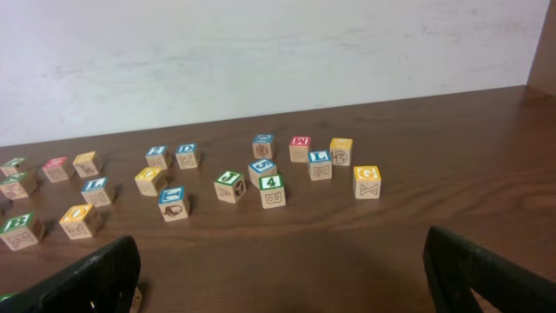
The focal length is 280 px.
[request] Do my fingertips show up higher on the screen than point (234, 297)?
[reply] yes
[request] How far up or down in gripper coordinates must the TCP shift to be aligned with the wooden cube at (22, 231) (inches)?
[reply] down 6.1 in
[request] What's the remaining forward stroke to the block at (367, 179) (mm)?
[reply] 229 mm
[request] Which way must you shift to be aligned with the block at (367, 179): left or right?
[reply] right
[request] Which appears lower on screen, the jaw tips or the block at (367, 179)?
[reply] the jaw tips
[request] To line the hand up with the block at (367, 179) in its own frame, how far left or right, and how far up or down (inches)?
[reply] right 4.4 in, then down 3.9 in
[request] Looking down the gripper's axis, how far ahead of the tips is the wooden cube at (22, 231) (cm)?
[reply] 19.6 cm
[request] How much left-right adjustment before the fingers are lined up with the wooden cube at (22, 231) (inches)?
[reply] left 12.1 in
